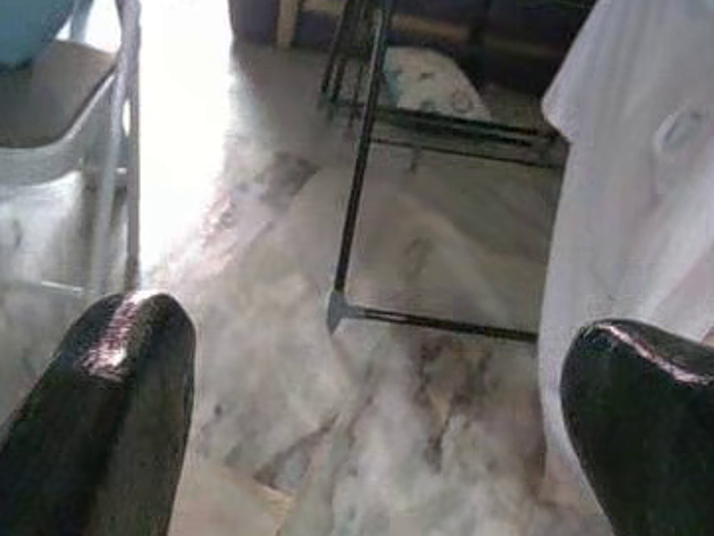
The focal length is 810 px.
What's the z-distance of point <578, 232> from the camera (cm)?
Depth: 90.8 centimetres.
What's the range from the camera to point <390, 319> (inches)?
Depth: 50.9 inches.
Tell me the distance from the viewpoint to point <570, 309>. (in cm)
Looks like 93.2 centimetres.
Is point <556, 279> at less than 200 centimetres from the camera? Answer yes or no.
yes
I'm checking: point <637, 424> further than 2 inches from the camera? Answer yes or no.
yes
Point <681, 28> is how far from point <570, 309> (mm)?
Straight line: 320 millimetres.
